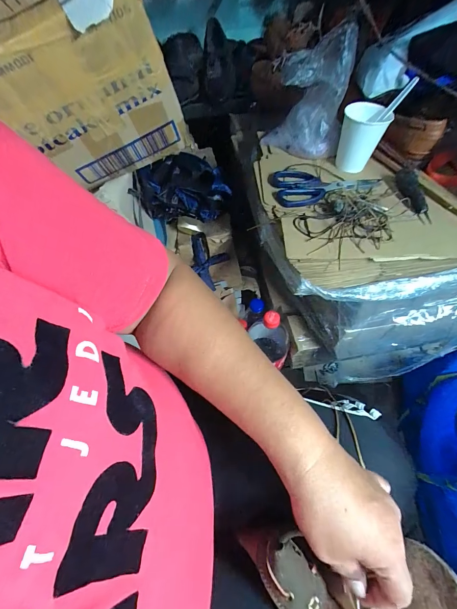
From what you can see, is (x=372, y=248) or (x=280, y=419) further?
(x=372, y=248)

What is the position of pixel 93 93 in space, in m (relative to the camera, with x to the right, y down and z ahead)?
(-0.160, -0.251, 0.350)

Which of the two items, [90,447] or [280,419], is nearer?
[90,447]

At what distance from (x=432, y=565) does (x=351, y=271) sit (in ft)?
1.060

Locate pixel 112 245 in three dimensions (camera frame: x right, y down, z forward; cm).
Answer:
(-8.7, -4.4, 22.2)

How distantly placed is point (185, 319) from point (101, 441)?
0.117 m

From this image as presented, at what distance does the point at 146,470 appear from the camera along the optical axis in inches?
6.70

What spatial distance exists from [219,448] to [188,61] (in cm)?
78.3

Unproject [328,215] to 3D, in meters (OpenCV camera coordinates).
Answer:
(0.152, -0.135, 0.449)

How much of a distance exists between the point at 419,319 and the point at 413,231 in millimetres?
140

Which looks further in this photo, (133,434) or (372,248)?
(372,248)

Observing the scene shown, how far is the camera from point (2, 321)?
133mm

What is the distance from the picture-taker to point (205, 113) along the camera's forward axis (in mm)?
762

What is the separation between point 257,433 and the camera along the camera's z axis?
0.749 ft

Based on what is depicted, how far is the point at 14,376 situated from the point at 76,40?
1.145 ft

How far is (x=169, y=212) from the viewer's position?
59.6 cm

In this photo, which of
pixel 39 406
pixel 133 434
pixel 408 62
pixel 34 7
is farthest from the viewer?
pixel 408 62

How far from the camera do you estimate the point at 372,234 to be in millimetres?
430

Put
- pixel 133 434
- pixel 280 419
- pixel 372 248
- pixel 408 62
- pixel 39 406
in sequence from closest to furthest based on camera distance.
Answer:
pixel 39 406 → pixel 133 434 → pixel 280 419 → pixel 372 248 → pixel 408 62

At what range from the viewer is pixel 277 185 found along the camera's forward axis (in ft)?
1.606

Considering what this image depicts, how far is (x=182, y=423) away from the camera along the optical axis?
24.8 centimetres

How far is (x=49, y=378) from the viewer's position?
0.454ft

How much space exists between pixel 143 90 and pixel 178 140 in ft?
0.313
